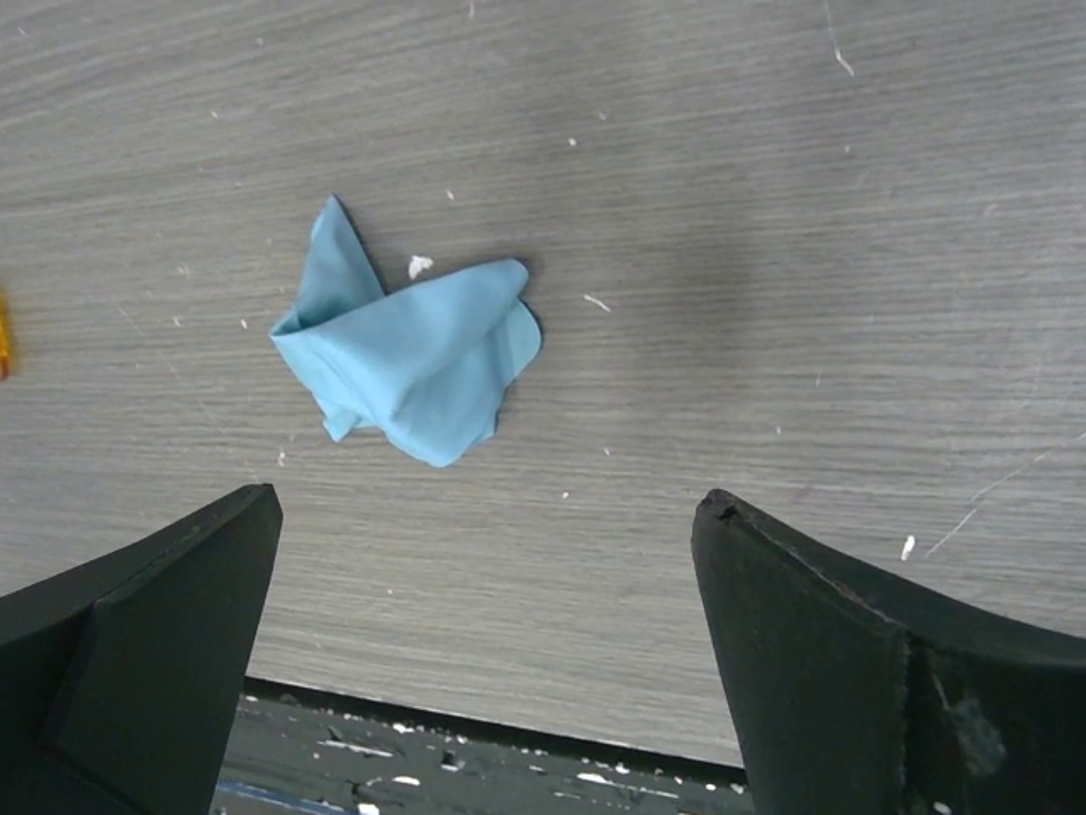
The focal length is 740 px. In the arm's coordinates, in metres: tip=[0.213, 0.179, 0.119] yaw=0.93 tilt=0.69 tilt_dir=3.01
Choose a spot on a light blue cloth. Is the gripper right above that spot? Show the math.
Light blue cloth: at (409, 357)
Spot straight below the gripper: (606, 385)
Gap right in the picture ~ -0.055 m
Gap up in the picture ~ 0.012 m
Picture right, in the arm's axes = (cos(yaw), sin(yaw)) = (cos(0.93), sin(0.93)) = (0.598, 0.802)
Picture up, in the arm's axes = (-sin(yaw), cos(yaw)) = (-0.802, 0.598)
Move = gap right * picture right + gap up * picture up = -0.055 * (0.598, 0.802) + 0.012 * (-0.802, 0.598) = (-0.043, -0.037) m
Goal = tip + move = (0.213, 0.179) + (-0.043, -0.037) = (0.170, 0.142) m
Length of the move = sqrt((-0.043)**2 + (-0.037)**2) = 0.057 m
Lined up (within 0.02 m)? 0.057 >= 0.02, so no
